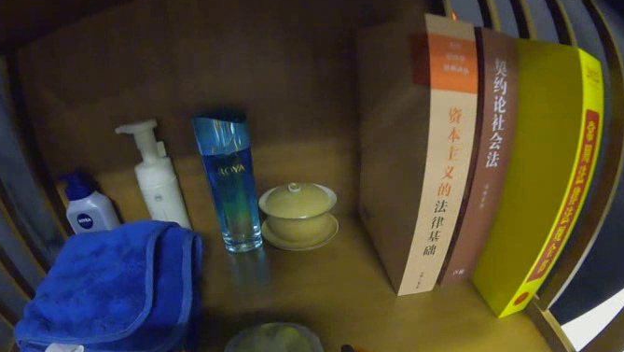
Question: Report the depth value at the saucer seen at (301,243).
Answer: Looks like 33.1 centimetres.

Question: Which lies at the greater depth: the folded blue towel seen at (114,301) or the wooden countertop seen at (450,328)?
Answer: The wooden countertop, by depth.

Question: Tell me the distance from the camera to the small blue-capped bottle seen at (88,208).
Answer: Roughly 29.2 centimetres from the viewpoint.

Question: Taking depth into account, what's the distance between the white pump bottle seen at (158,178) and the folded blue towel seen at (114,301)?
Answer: Estimated: 16.8 centimetres.

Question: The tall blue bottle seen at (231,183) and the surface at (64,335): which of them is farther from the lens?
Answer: The tall blue bottle seen at (231,183), it's more distant.

